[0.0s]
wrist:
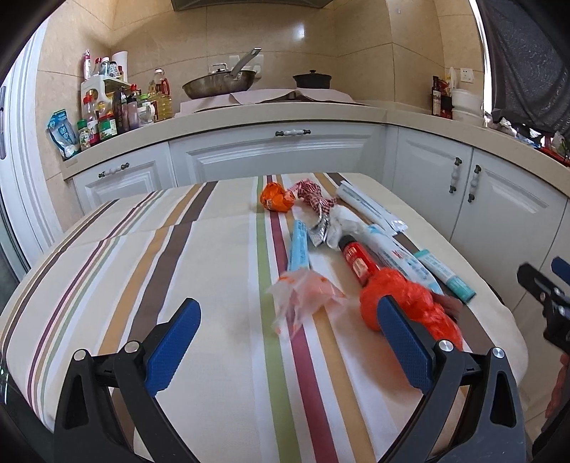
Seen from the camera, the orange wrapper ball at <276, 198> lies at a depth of 311 millimetres.
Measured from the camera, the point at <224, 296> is 190 millimetres away.
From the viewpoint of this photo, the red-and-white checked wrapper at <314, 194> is 324 millimetres away.
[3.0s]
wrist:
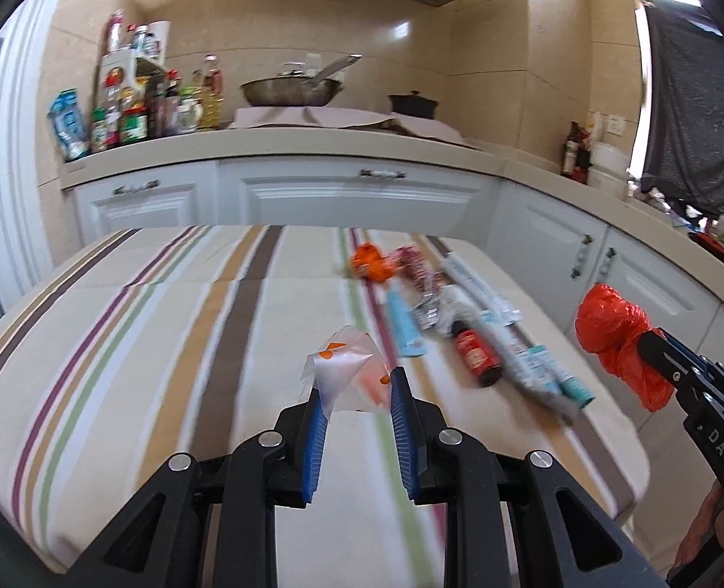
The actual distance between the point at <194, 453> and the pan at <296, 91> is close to 866 millimetres.
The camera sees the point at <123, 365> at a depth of 198 millimetres.
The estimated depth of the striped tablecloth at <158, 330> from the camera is 244 millimetres.
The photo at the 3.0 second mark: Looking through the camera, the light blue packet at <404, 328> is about 279 millimetres away.
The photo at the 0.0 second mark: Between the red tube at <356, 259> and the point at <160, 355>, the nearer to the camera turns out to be the point at <160, 355>.
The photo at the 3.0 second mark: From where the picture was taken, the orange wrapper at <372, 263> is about 356 millimetres away.
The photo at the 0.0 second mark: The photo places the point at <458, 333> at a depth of 96 millimetres.
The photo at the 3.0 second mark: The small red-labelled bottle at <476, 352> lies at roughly 239 millimetres from the camera.
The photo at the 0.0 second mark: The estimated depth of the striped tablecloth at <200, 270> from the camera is 221 millimetres.
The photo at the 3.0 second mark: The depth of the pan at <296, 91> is 695 millimetres.
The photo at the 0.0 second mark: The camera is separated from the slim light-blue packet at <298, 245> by 234 millimetres.
